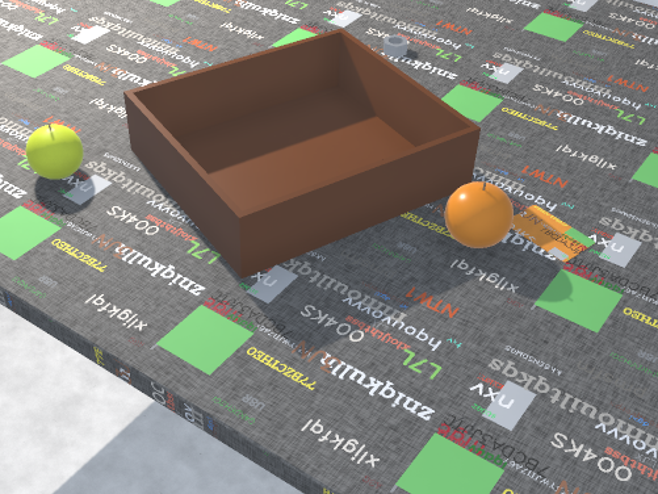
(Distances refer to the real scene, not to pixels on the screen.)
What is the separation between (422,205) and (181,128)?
1.036 feet

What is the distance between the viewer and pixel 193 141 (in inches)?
43.82

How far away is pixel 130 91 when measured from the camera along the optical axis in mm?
1049

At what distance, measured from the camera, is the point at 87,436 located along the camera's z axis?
6.095 ft

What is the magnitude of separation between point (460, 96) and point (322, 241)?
364 mm

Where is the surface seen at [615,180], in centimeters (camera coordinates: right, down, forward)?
(33.8, -7.8, 108.5)

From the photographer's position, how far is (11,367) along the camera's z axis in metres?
1.995

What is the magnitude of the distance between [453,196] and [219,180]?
276 millimetres

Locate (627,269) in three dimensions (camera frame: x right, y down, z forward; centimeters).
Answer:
(31.3, 2.4, 96.3)

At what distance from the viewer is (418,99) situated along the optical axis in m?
1.081

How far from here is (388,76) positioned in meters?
1.118

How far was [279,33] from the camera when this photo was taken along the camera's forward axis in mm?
1338

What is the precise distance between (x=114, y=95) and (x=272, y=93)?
21.2 centimetres

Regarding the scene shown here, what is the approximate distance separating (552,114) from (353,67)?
10.42 inches

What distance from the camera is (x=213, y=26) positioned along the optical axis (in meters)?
1.348

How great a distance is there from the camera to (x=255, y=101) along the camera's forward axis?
1.160 metres

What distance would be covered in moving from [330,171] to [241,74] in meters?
0.173

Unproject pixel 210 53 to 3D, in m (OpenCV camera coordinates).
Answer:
(-0.168, -0.275, 1.287)
